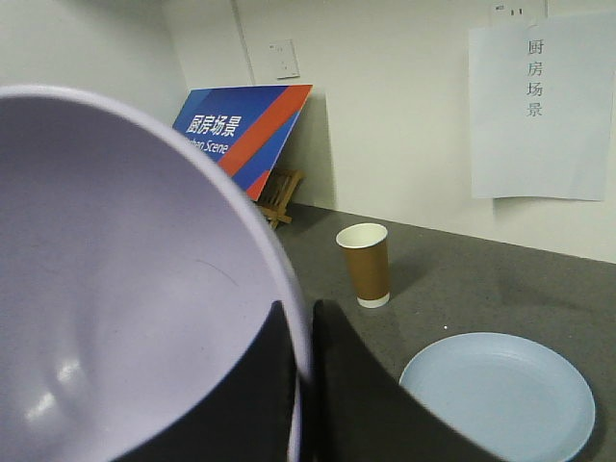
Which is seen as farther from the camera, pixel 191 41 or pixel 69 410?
pixel 191 41

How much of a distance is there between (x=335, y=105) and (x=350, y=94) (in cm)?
5.8

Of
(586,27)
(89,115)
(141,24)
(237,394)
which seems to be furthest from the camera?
(141,24)

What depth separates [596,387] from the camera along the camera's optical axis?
1.916 ft

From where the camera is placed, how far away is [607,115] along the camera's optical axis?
28.60 inches

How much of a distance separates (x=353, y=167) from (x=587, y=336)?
0.64m

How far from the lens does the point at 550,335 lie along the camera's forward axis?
2.245ft

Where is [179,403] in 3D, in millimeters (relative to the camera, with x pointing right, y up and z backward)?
(-43, -64, -161)

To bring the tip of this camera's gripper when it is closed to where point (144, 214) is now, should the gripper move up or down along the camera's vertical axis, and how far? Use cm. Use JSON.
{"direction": "up", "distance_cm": 3.0}

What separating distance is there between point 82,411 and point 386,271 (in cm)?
70.9

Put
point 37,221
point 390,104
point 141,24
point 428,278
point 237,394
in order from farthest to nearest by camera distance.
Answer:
point 141,24 > point 390,104 > point 428,278 > point 37,221 > point 237,394

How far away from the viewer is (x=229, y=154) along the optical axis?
3.954 ft

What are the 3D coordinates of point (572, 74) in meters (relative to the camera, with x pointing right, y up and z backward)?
(0.402, 0.212, -0.729)

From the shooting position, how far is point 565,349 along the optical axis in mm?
650

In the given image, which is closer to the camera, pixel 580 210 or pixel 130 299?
pixel 130 299

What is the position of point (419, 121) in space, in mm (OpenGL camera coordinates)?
(229, 189, -975)

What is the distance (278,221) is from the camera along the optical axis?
4.237 ft

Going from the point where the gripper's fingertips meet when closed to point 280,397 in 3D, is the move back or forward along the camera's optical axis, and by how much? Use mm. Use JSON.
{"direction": "back", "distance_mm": 45}

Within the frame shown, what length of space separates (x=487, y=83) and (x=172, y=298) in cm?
75.7

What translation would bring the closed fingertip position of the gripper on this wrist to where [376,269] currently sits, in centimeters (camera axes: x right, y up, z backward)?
(11.9, -6.6, -69.6)

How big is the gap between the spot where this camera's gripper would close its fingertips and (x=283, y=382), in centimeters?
4.1

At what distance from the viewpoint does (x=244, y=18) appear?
1.21 m

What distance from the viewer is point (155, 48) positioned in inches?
56.61

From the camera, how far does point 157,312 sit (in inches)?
6.56

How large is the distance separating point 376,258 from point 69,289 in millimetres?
670

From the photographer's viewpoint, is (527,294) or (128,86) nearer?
(527,294)

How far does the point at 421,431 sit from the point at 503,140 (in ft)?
2.75
